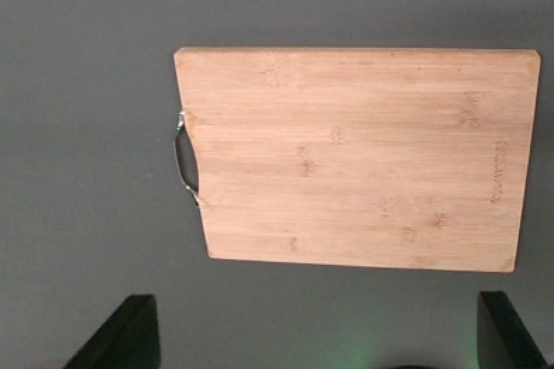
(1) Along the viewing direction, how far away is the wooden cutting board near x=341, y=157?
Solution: Roughly 53.3 cm
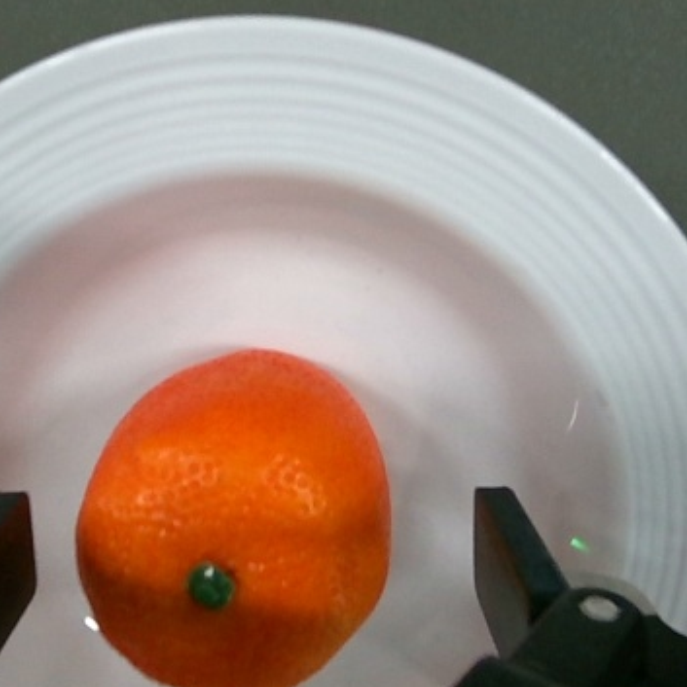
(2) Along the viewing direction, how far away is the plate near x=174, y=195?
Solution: Roughly 16.6 cm
